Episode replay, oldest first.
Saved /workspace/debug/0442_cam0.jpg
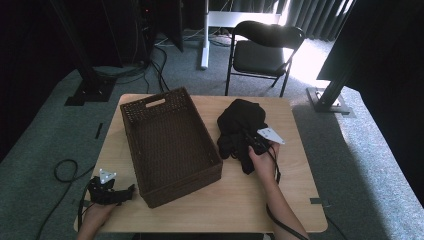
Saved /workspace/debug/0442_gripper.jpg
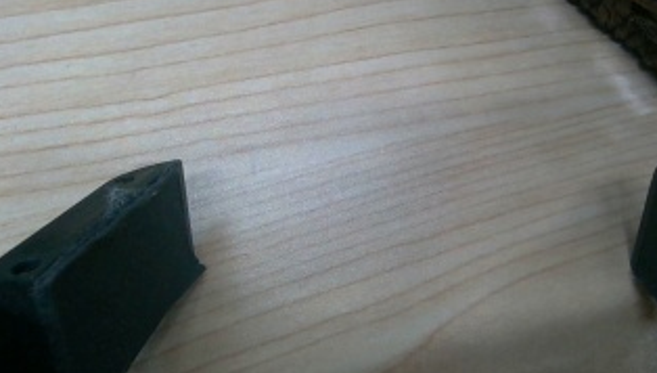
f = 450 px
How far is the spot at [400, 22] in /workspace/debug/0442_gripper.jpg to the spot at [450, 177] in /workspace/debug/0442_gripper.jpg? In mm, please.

65 millimetres

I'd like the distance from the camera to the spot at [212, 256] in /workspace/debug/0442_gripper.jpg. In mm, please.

136 millimetres

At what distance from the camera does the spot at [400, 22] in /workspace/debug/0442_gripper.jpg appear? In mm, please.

166 millimetres

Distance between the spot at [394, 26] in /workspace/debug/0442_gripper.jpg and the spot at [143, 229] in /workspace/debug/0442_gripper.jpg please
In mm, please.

122 millimetres

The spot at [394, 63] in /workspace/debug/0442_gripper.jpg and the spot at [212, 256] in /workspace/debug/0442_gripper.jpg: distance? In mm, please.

89 millimetres

